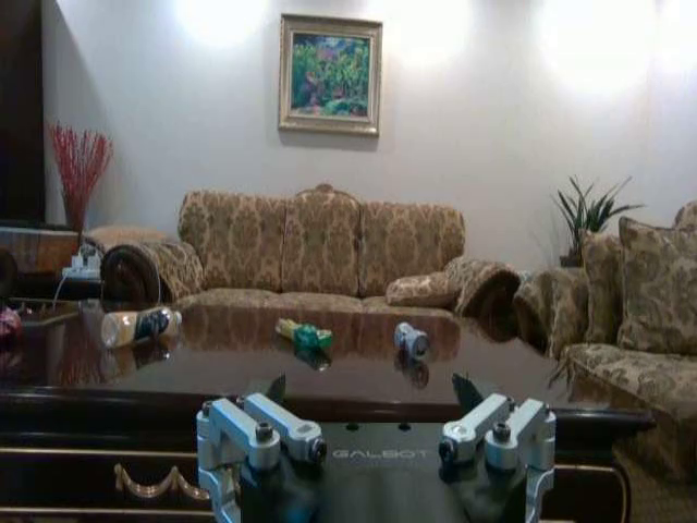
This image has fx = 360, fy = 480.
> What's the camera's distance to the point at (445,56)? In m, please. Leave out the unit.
2.79
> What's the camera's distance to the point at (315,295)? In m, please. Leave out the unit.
2.26
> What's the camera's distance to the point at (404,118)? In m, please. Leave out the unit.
2.80
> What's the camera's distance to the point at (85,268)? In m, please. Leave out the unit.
2.02
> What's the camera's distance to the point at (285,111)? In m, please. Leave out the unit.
2.78
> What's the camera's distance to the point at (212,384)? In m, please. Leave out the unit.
0.71
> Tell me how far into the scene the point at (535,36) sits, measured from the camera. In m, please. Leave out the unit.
2.80
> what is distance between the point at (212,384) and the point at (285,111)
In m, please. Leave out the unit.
2.35
